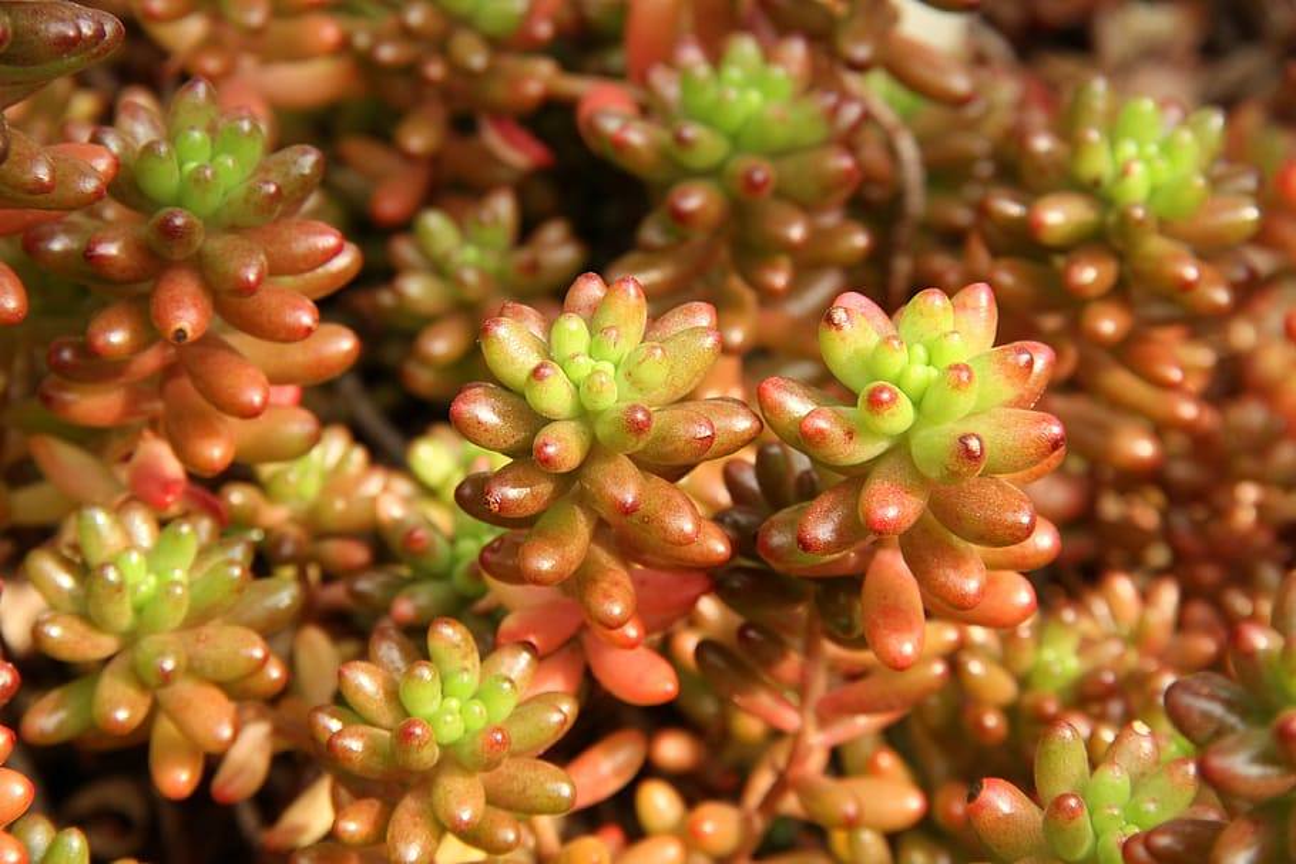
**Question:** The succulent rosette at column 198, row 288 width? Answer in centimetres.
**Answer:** 3.6 cm

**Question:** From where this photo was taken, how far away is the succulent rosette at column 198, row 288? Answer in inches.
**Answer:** 10.3 in

